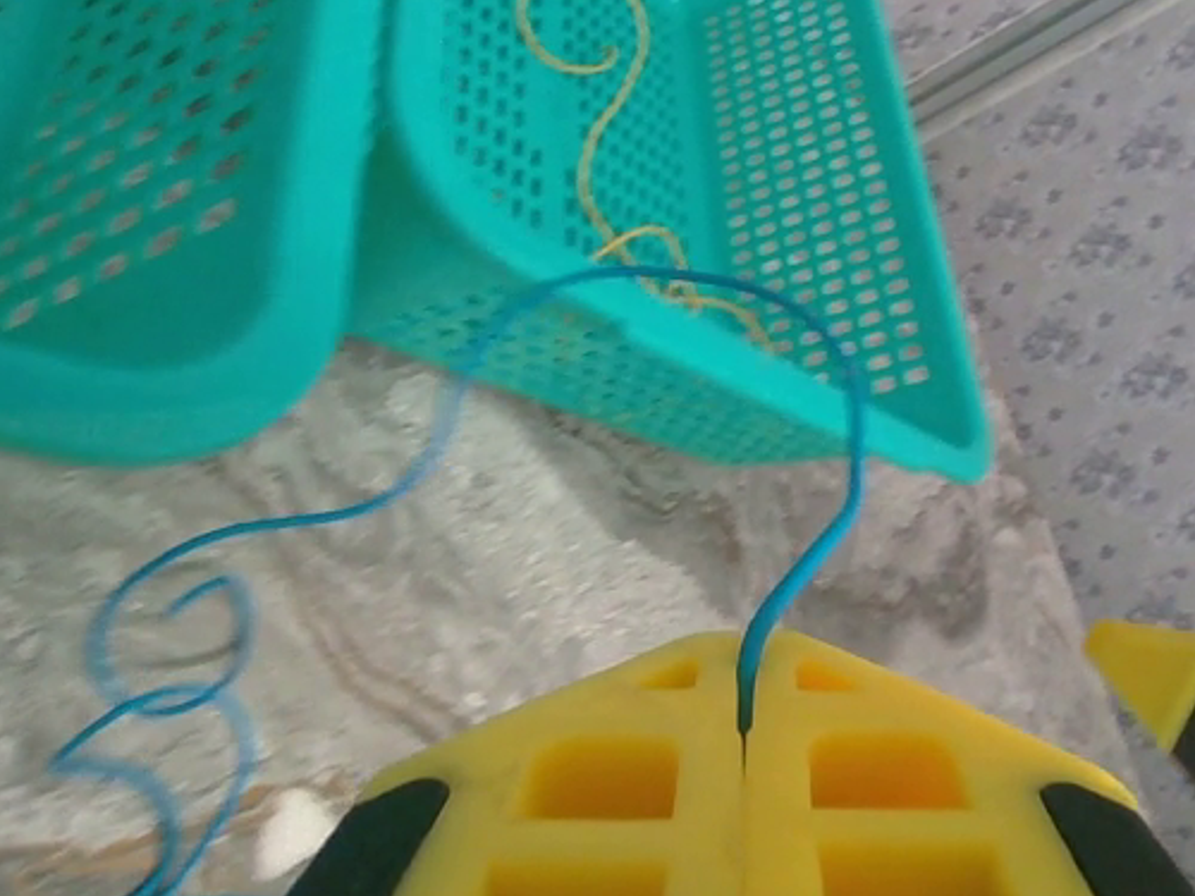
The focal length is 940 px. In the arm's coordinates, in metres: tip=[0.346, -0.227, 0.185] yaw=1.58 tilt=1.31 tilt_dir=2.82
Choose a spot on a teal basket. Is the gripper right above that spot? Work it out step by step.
Teal basket: at (761, 139)
Where the gripper would land: (51, 888)
Gap right in the image: about 0.159 m
Gap up in the image: about 0.344 m
Image right, in the arm's axes = (cos(yaw), sin(yaw)) = (cos(1.58), sin(1.58)) = (-0.009, 1.000)
Image up, in the arm's axes = (-sin(yaw), cos(yaw)) = (-1.000, -0.009)
Move = gap right * image right + gap up * image up = 0.159 * (-0.009, 1.000) + 0.344 * (-1.000, -0.009) = (-0.345, 0.156) m
Goal = tip + move = (0.346, -0.227) + (-0.345, 0.156) = (0.001, -0.071) m
Length of the move = sqrt((-0.345)^2 + 0.156^2) = 0.379 m
Lined up (within 0.02 m)? 0.379 >= 0.02, so no
